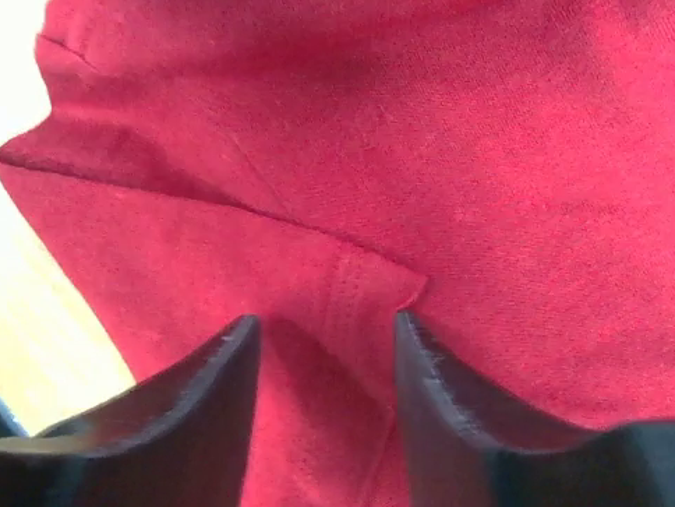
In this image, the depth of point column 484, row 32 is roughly 0.135 metres.
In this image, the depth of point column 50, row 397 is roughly 0.206 metres.
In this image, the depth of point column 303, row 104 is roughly 0.147 metres.
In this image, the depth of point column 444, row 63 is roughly 0.138 metres.
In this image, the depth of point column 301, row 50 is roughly 0.147 metres.
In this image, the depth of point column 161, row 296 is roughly 0.173 metres.
